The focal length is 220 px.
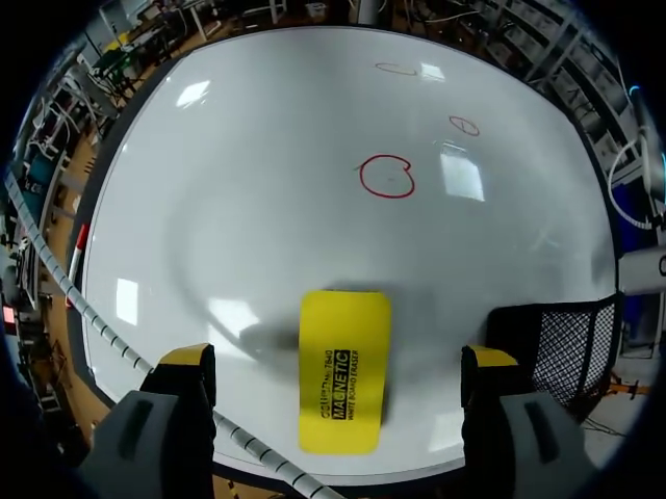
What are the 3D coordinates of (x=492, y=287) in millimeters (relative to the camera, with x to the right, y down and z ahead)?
(123, 26, 143)

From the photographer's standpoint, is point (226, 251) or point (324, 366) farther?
point (226, 251)

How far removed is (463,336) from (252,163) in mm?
212

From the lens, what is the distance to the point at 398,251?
0.146 m

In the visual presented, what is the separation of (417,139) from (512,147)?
0.443 feet

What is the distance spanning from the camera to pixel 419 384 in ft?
0.424

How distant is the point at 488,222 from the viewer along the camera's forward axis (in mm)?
152

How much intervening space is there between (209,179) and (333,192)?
0.107 meters

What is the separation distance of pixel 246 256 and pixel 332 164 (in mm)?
93

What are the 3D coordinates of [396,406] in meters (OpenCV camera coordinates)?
(0.042, 0.110, 0.126)

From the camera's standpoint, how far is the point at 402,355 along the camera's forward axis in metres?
0.134

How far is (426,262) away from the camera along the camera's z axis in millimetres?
145

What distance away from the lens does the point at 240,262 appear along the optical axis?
0.143 metres

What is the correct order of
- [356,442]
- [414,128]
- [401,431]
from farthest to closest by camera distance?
1. [414,128]
2. [401,431]
3. [356,442]

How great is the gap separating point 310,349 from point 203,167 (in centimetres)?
17.2

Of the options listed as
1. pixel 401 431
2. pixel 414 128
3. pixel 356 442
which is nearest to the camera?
pixel 356 442

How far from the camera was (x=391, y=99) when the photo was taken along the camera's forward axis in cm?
17.4

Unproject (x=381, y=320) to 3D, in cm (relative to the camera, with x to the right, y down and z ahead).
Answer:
(2.3, 3.6, 11.3)

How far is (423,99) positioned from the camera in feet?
0.579

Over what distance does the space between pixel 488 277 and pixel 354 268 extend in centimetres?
10.9

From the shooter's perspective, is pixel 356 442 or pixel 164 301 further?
pixel 164 301

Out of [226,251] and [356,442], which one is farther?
[226,251]

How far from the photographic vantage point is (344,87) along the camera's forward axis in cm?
17.6
